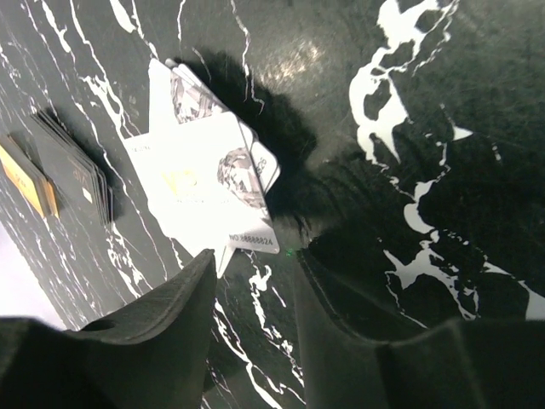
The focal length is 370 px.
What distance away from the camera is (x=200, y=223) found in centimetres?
16.4

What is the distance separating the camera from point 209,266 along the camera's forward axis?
4.94 inches

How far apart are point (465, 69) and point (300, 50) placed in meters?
0.05

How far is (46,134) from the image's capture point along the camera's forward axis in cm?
25.8

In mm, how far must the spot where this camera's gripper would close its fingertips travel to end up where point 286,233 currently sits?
16

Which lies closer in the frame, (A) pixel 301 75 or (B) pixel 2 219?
(A) pixel 301 75

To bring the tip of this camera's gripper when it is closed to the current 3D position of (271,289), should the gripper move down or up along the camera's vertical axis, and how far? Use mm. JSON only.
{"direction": "down", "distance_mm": 20}

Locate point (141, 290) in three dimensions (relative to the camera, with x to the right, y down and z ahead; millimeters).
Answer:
(-112, 74, 311)

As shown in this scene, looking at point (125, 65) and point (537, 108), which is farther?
point (125, 65)

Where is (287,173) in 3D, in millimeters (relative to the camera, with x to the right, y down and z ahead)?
(5, -11, 136)

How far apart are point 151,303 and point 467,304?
0.09 m

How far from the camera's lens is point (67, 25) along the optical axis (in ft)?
0.63

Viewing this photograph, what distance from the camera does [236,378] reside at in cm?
25.9

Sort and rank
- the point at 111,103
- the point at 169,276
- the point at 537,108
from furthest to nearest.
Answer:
the point at 169,276 → the point at 111,103 → the point at 537,108

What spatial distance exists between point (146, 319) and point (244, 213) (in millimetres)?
67

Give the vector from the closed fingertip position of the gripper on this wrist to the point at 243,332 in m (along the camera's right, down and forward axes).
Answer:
(-0.010, 0.056, 0.069)

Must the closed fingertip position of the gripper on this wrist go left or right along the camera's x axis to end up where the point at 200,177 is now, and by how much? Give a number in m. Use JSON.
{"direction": "left", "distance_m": 0.021}

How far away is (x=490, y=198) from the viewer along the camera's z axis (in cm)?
9.4

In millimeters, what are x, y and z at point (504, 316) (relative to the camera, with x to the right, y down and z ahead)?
(65, 32, 105)

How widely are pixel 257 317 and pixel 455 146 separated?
0.14m

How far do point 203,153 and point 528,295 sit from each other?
11.0 centimetres

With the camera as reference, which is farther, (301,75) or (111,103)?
(111,103)

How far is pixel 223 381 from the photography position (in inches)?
11.00

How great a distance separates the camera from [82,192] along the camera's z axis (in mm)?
263

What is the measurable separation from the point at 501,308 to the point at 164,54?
150 millimetres

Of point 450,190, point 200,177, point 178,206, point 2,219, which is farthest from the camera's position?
point 2,219

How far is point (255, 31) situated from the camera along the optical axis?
0.12 m
